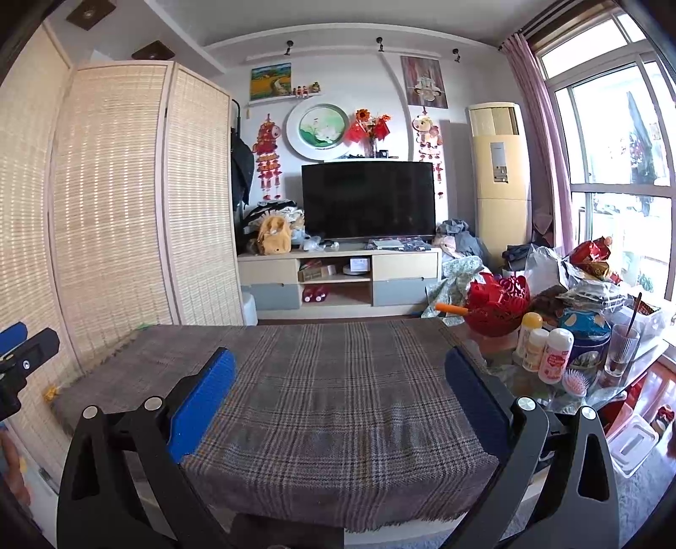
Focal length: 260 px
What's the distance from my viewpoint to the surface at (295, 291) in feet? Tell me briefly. It's about 5.9 feet away.
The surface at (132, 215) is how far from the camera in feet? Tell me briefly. The camera is 2.3 feet from the surface at (132, 215).
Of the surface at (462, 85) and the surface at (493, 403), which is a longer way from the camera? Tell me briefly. It's the surface at (462, 85).
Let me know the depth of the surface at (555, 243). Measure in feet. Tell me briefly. Roughly 4.4 feet.
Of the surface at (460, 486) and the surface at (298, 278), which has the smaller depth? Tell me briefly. The surface at (460, 486) is closer to the camera.
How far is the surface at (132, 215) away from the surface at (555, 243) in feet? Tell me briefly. ~7.8 feet
